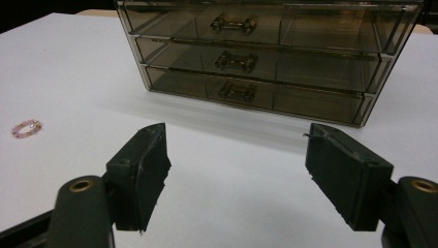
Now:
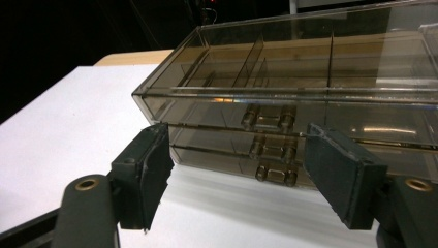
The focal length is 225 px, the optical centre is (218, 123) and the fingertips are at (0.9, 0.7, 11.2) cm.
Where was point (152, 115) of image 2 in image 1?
[131, 28]
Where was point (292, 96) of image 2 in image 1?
[258, 1]
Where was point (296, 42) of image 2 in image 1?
out of view
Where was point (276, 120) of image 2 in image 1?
[240, 25]
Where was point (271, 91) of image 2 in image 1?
out of view
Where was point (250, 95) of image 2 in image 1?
[221, 1]
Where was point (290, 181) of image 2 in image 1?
[248, 97]
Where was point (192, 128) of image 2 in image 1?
[166, 42]
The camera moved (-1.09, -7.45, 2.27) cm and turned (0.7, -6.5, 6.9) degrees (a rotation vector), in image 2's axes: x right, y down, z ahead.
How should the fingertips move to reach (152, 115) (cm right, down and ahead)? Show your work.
Same point in image 1: (131, 28)
Lens distortion: small
Without the rotation = (131, 28) rotated by (-0.7, 6.5, -6.9) degrees = (150, 44)
Shift in y = 44 - 115 = -71 px
Pixels from centre = 44 - 123 = -79 px
Depth = (focal length · move down - pixels from centre · move ahead) / shift = (225 · (-7.45) - (-79) · 2.27) / (-71) = (-1676.25 - (-179.33)) / (-71) = -1496.92 / (-71) = 21.1 cm
Right of the camera = (x - centre x) · depth / focal length = (152 - 218) · 21.1 / 225 = -6.2 cm
Down from the camera = (y - centre y) · depth / focal length = (115 - 123) · 21.1 / 225 = -0.8 cm
Offset = (right, down, depth) - fingertips = (-6.2, -0.8, 21.1) - (0.9, 0.7, 11.2) = (-7.1, -1.5, 9.9) cm
If I closed now, would that point be between the fingertips? no
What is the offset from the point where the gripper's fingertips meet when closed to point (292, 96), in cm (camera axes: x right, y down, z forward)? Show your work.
Same point in image 1: (258, 1)
Lens distortion: small
Without the rotation = (258, 1) rotated by (-0.7, 6.5, -6.9) degrees = (269, -4)
Shift in y = -4 - 96 = -100 px
Pixels from centre = -4 - 123 = -127 px
Depth = (focal length · move down - pixels from centre · move ahead) / shift = (225 · (-7.45) - (-127) · 2.27) / (-100) = (-1676.25 - (-288.29)) / (-100) = -1387.96 / (-100) = 13.9 cm
Right of the camera = (x - centre x) · depth / focal length = (292 - 218) · 13.9 / 225 = 4.6 cm
Down from the camera = (y - centre y) · depth / focal length = (96 - 123) · 13.9 / 225 = -1.7 cm
Offset = (right, down, depth) - fingertips = (4.6, -1.7, 13.9) - (0.9, 0.7, 11.2) = (3.7, -2.4, 2.7) cm
If I closed now, would that point be between the fingertips? no
